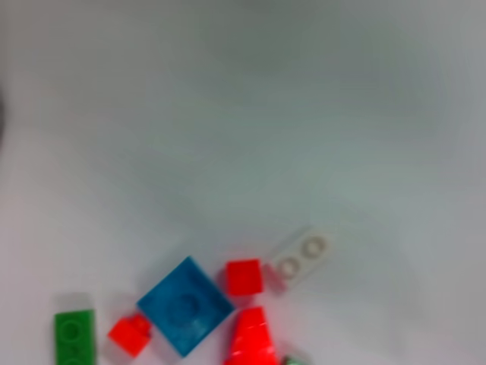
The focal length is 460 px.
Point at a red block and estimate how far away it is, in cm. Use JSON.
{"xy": [243, 277], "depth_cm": 20.9}
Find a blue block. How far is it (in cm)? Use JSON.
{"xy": [184, 306], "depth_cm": 20.6}
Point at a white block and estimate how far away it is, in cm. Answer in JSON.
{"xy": [300, 258], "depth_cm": 21.5}
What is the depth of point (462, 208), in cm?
23.6
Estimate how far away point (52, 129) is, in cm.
22.9
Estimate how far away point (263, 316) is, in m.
0.204
